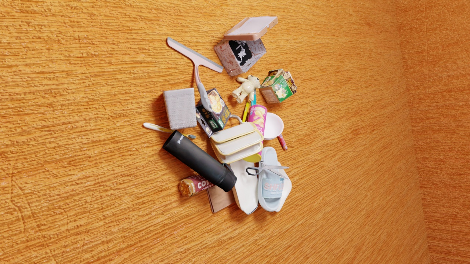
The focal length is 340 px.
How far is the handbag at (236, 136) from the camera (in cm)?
114.0
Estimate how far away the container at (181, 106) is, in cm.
100.0
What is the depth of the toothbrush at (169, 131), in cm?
102.4
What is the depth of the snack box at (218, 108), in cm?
111.7
